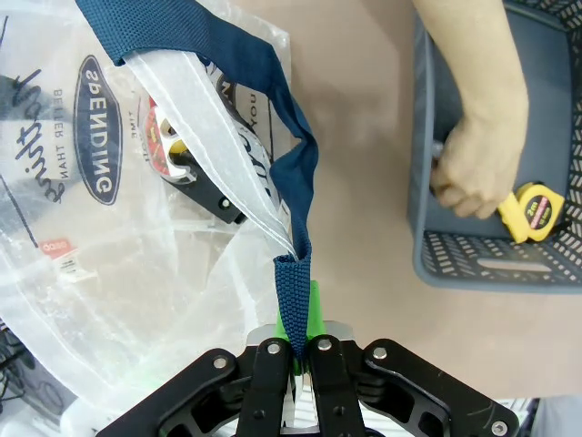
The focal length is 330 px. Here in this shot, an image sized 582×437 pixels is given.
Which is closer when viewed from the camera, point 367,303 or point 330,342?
point 330,342

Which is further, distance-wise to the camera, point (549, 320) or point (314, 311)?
point (549, 320)

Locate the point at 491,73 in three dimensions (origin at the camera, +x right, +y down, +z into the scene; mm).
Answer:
(147, -112, 189)

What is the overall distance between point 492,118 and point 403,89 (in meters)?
0.13

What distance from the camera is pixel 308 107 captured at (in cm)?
33.9

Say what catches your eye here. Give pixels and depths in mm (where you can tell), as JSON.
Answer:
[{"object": "yellow tape measure", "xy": [532, 209], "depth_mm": 305}, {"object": "navy handles", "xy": [228, 55]}]

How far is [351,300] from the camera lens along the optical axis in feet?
1.25

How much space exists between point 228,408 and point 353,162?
0.29m

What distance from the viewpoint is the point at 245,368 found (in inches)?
3.84

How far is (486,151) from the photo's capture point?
235mm

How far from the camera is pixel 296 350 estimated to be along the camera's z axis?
0.11 m

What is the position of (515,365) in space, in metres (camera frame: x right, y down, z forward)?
(0.324, 0.202, 0.363)

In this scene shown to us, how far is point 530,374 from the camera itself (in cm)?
36.1

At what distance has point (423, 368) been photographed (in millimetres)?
86

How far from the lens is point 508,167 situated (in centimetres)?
23.8

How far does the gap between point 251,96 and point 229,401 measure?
0.30 metres

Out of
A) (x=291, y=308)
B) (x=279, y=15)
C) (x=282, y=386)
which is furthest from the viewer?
(x=279, y=15)

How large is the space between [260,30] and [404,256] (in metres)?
0.30
